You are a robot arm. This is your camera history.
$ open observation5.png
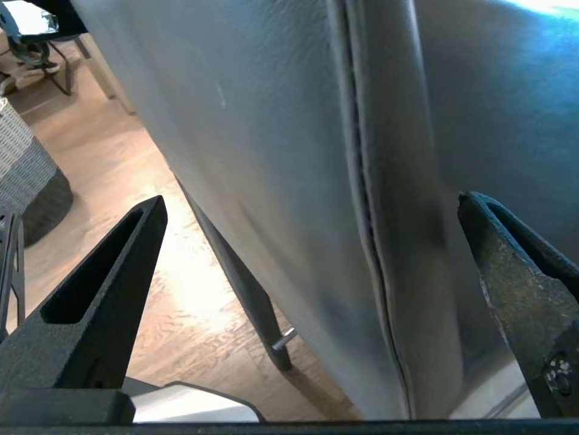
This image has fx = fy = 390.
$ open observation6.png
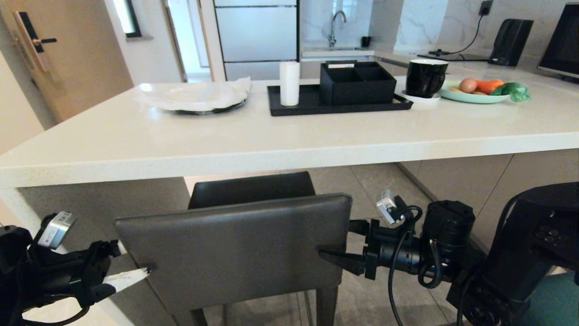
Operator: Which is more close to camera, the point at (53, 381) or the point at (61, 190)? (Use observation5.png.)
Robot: point at (53, 381)
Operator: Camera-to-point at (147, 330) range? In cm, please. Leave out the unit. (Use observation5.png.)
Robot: 103.6
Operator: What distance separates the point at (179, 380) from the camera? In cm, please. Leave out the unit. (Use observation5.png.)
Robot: 90.7
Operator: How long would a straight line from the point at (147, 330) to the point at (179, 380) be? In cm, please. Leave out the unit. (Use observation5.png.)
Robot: 19.4
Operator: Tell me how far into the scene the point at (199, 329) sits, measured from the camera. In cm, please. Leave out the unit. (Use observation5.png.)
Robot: 98.2
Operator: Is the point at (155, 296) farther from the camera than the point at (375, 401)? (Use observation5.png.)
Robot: yes
